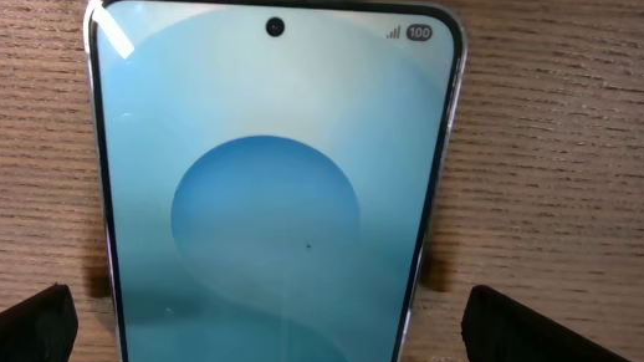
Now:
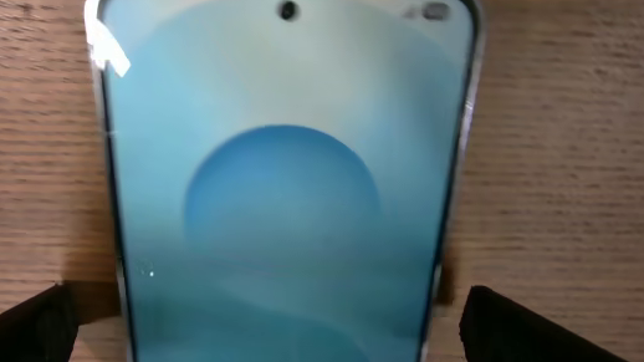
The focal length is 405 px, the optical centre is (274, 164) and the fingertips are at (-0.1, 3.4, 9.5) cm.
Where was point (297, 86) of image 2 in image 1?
[282, 100]
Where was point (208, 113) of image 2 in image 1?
[195, 124]
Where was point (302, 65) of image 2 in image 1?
[287, 80]
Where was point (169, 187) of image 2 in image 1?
[157, 189]
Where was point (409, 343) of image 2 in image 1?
[387, 343]
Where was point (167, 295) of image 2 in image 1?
[154, 288]
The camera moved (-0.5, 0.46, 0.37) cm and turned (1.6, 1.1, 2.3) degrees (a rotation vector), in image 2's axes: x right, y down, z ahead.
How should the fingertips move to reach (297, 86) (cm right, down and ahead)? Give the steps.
In image 1: (282, 100)
Lens distortion: small
Corrected for the turn = (282, 100) rotated by (-1.6, -1.1, -2.3) degrees = (272, 111)
Disparity in x = 272 - 297 = -25 px
Pixels from centre = 272 - 274 = -2 px
Depth = (focal length * move right - pixels from centre * move ahead) / disparity = (405 * (-0.5) - (-2) * 0.37) / (-25) = (-202.5 - (-0.74)) / (-25) = -201.76 / (-25) = 8.1 cm
Right of the camera = (x - centre x) * depth / focal length = (297 - 274) * 8.1 / 405 = 0.5 cm
Down from the camera = (y - centre y) * depth / focal length = (86 - 164) * 8.1 / 405 = -1.6 cm
Offset = (right, down, depth) - fingertips = (0.5, -1.6, 8.1) - (-0.1, 3.4, 9.5) = (0.6, -5.0, -1.4) cm
Between the fingers? no
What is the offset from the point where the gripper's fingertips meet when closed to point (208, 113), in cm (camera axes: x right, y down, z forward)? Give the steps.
In image 1: (195, 124)
Lens distortion: small
Corrected for the turn = (195, 124) rotated by (-1.6, -1.1, -2.3) degrees = (186, 139)
Disparity in y = 139 - 113 = 26 px
Pixels from centre = 139 - 164 = -25 px
Depth = (focal length * move down - pixels from centre * move ahead) / disparity = (405 * 0.46 - (-25) * 0.37) / 26 = (186.3 - (-9.25)) / 26 = 195.55 / 26 = 7.5 cm
Right of the camera = (x - centre x) * depth / focal length = (208 - 274) * 7.5 / 405 = -1.2 cm
Down from the camera = (y - centre y) * depth / focal length = (113 - 164) * 7.5 / 405 = -0.9 cm
Offset = (right, down, depth) - fingertips = (-1.2, -0.9, 7.5) - (-0.1, 3.4, 9.5) = (-1.1, -4.3, -2.0) cm
Between the fingers? no
